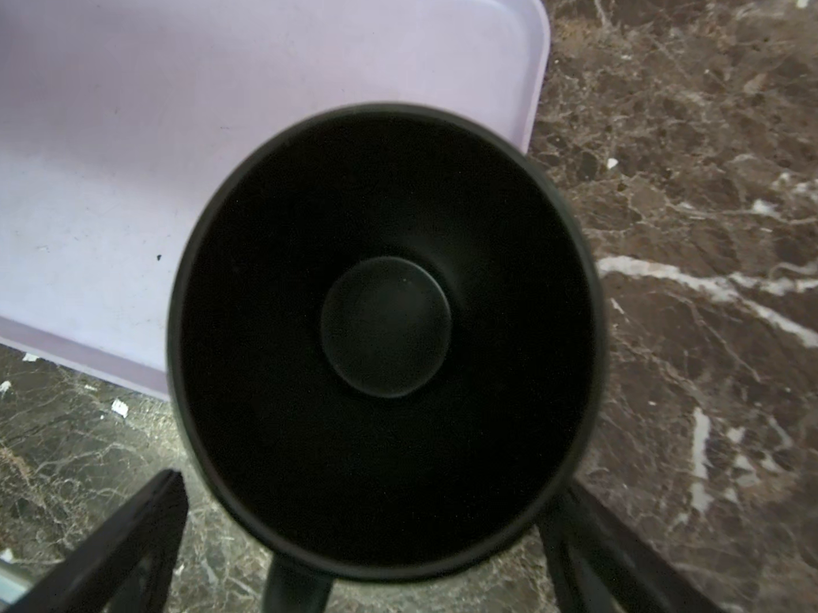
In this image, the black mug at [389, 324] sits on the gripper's right.
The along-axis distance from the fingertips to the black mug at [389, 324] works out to 3.1in.
